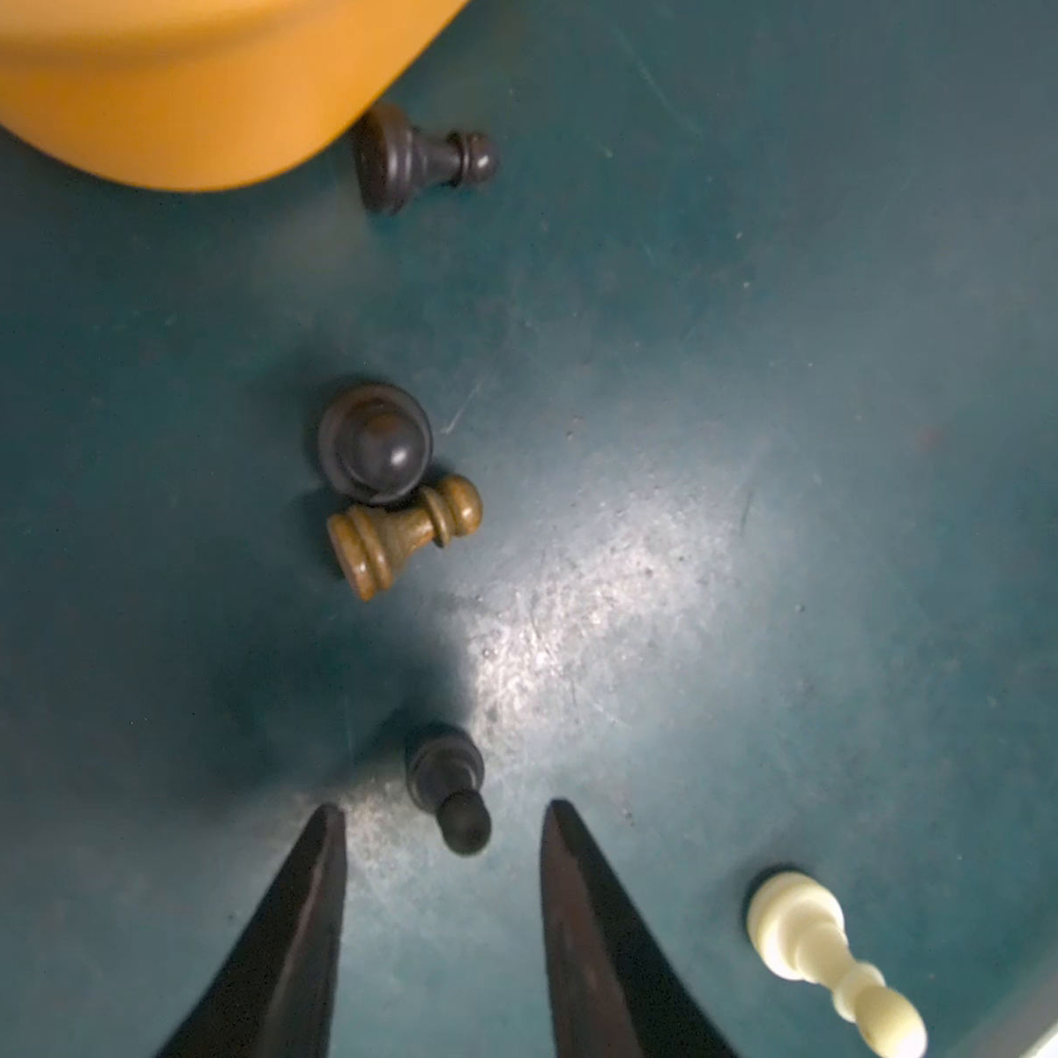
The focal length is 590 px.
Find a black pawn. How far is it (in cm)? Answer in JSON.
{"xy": [445, 762], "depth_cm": 11.2}
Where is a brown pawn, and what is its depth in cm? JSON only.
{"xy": [375, 538], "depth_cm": 10.0}
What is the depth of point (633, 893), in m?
0.130
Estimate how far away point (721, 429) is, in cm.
12.2
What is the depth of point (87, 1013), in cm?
11.2
